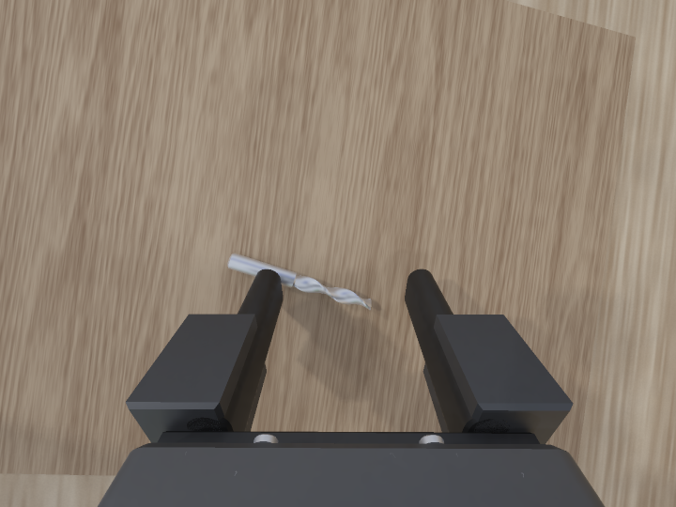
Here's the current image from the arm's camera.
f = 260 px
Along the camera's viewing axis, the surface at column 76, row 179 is eleven centimetres out.
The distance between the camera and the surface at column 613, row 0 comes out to fifteen centimetres.
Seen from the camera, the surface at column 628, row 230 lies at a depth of fifteen centimetres.
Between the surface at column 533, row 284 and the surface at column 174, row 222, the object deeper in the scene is the surface at column 533, row 284.
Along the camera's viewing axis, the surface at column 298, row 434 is six centimetres out.
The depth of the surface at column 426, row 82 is thirteen centimetres.
